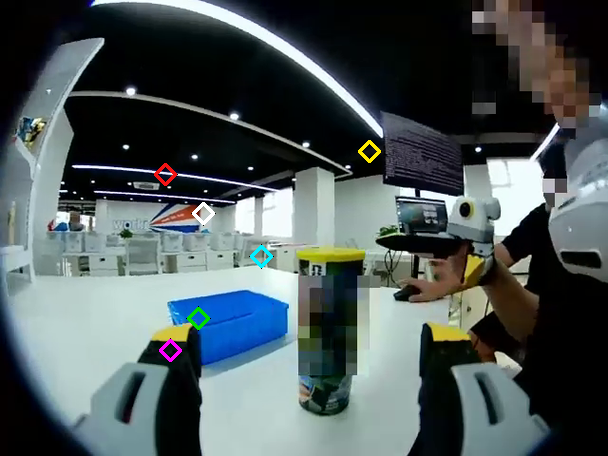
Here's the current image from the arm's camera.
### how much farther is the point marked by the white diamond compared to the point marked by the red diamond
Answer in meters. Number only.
2.25

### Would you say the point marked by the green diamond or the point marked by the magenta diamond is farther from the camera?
point marked by the green diamond

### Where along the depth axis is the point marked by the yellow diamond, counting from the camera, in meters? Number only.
4.24

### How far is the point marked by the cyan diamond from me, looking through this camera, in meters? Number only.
3.02

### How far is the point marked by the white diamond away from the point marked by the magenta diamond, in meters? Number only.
7.31

